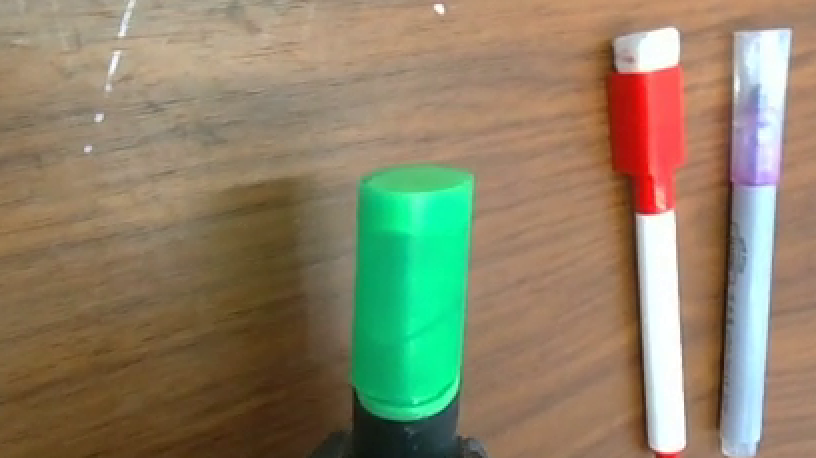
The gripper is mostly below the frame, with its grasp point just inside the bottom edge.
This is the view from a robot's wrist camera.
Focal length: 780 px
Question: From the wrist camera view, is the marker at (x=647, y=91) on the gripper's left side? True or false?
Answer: False

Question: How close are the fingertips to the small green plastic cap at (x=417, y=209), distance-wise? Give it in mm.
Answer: 59 mm.

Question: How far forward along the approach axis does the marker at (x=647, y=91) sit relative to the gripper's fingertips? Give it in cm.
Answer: 7.4 cm forward.

